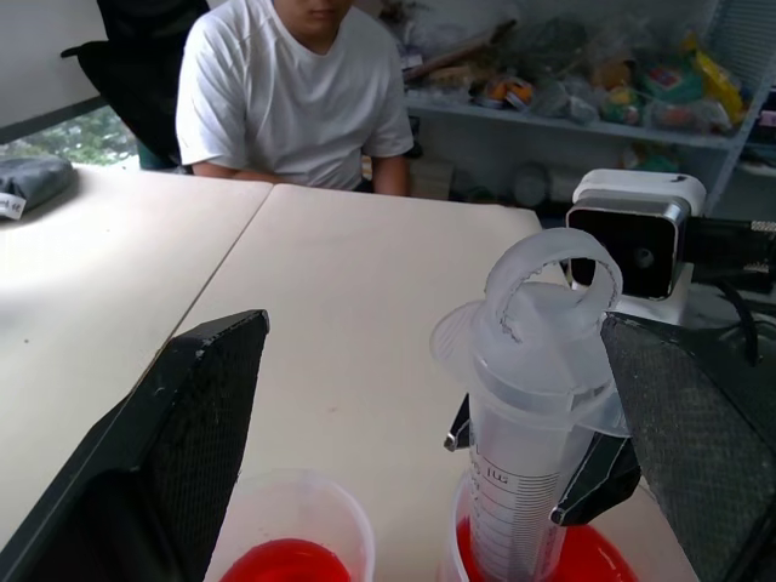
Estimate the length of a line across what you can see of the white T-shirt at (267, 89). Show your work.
Actual span ≈ 46.8 cm
Edges: (178, 83), (404, 100)
Apparent span = √((404 - 178)² + (100 - 83)²) = 227 px
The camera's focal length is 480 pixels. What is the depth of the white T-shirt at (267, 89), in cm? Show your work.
Distance from the camera = focal length × actual span / apparent span = 480 × 46.8 / 227 = 99.0 cm
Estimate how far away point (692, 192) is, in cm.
17.8
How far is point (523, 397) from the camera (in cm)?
12.6
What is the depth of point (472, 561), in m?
0.207
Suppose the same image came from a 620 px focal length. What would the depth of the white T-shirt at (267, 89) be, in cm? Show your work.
Distance from the camera = focal length × actual span / apparent span = 620 × 46.8 / 227 = 127.8 cm
